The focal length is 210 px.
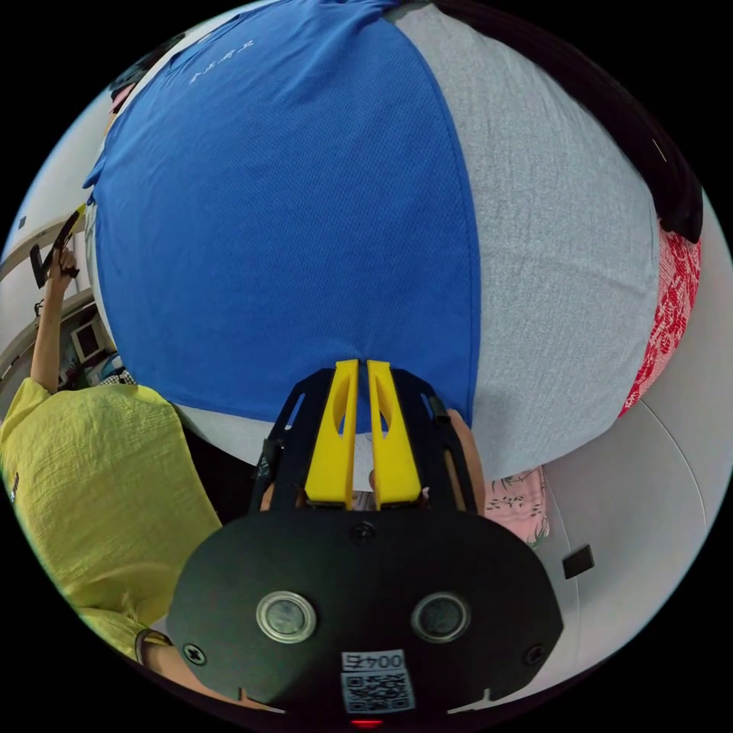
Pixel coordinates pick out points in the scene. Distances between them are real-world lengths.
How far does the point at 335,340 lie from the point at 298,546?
15.1 centimetres

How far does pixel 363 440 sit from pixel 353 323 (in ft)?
0.425

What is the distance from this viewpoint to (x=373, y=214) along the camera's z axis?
12.1 centimetres

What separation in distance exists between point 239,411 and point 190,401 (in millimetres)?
112

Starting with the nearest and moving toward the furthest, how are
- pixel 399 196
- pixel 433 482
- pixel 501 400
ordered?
1. pixel 433 482
2. pixel 399 196
3. pixel 501 400

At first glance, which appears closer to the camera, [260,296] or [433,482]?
[433,482]

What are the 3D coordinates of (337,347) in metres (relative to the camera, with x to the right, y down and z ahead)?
(-0.024, -0.022, 0.176)

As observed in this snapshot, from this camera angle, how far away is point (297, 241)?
0.452ft

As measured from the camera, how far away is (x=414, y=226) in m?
0.120

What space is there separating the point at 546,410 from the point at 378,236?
8.85 inches

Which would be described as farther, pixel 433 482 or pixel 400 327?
pixel 400 327

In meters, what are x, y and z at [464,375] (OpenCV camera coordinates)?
(0.082, 0.002, 0.165)

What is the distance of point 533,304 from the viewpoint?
129 millimetres

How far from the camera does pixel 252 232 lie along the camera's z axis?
137mm

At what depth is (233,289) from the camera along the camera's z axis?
165mm

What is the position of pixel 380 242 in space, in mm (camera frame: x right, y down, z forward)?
(10, -89, 130)

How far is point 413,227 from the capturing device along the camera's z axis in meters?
0.120

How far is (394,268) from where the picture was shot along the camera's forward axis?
13.7 centimetres

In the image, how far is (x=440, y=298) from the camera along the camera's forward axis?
0.463 ft

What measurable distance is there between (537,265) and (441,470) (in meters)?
0.159

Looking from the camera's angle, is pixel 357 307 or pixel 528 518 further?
pixel 528 518

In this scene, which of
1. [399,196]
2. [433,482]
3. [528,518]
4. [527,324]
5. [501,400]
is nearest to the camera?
[433,482]

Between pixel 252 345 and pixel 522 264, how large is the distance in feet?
0.797
